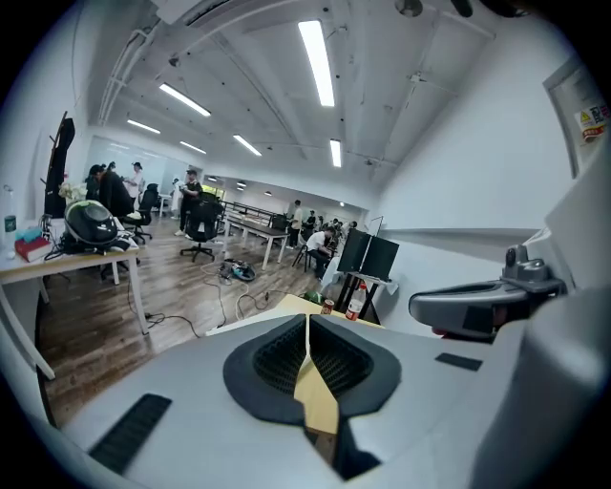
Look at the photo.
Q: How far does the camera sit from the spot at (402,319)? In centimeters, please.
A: Around 139.4 cm.
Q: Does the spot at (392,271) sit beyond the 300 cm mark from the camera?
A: No
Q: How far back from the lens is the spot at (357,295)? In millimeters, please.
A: It's roughly 679 mm from the lens.
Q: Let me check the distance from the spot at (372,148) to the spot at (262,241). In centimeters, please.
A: 443.4 cm or so.
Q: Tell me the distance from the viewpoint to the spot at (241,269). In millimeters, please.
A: Approximately 2233 mm.
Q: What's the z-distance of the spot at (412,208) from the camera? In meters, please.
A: Roughly 1.722 m.
